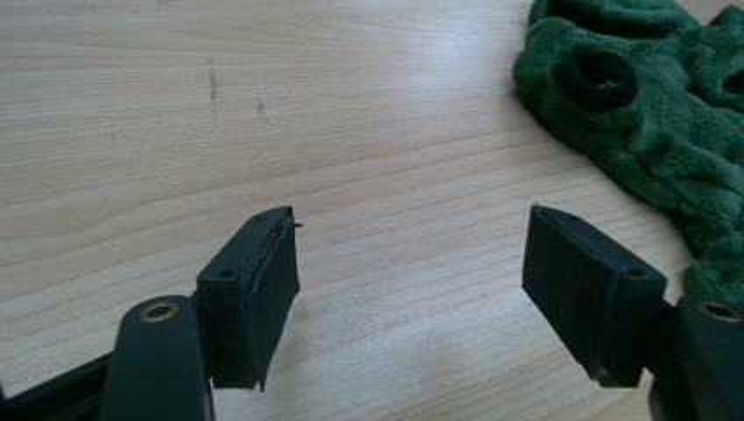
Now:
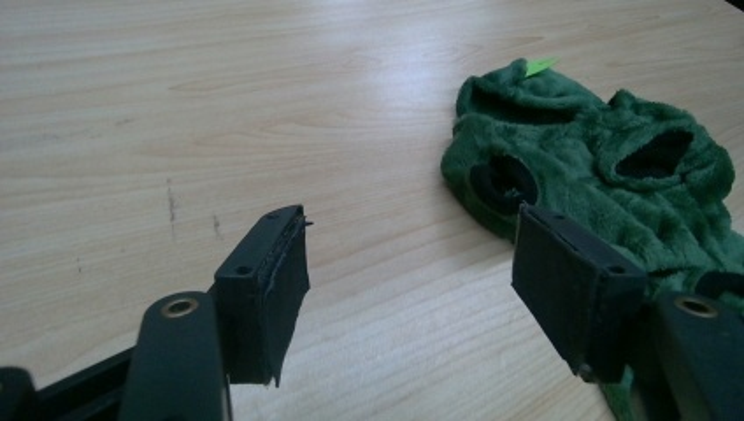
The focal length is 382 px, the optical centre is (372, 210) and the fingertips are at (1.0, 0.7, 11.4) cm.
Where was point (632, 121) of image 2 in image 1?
[743, 39]
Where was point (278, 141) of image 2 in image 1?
[330, 34]
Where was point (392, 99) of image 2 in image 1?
[455, 7]
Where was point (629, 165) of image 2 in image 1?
[738, 83]
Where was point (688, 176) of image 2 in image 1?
out of view
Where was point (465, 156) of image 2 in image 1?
[543, 59]
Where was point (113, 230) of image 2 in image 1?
[149, 101]
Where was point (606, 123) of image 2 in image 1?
[710, 39]
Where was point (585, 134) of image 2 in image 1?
[681, 51]
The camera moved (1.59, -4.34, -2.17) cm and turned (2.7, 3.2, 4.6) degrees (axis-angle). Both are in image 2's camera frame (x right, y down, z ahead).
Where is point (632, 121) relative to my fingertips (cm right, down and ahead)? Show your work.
Match in image 1: (743, 39)
Lens distortion: small
Without the rotation = (743, 39) rotated by (-2.7, -3.2, -4.6) degrees = (684, 42)
Disparity in y = 42 - 121 = -79 px
Pixels from centre = 42 - 210 = -168 px
Depth = (focal length * move down - pixels from centre * move ahead) / disparity = (382 * (-4.34) - (-168) * (-2.17)) / (-79) = (-1657.88 - 364.56) / (-79) = -2022.44 / (-79) = 25.6 cm
Right of the camera ~ 17.6 cm
Down from the camera ~ -6.0 cm
Offset = (right, down, depth) - fingertips = (17.6, -6.0, 25.6) - (1.0, 0.7, 11.4) = (16.6, -6.7, 14.2) cm
Between the fingers? no
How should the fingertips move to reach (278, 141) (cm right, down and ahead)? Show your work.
Match in image 1: (330, 34)
Lens distortion: small
Without the rotation = (330, 34) rotated by (-2.7, -3.2, -4.6) degrees = (296, 59)
Disparity in y = 59 - 141 = -82 px
Pixels from centre = 59 - 210 = -151 px
Depth = (focal length * move down - pixels from centre * move ahead) / disparity = (382 * (-4.34) - (-151) * (-2.17)) / (-82) = (-1657.88 - 327.67) / (-82) = -1985.55 / (-82) = 24.2 cm
Right of the camera = (x - centre x) * depth / focal length = (278 - 372) * 24.2 / 382 = -6.0 cm
Down from the camera = (y - centre y) * depth / focal length = (141 - 210) * 24.2 / 382 = -4.4 cm
Offset = (right, down, depth) - fingertips = (-6.0, -4.4, 24.2) - (1.0, 0.7, 11.4) = (-7.0, -5.1, 12.8) cm
Between the fingers? no
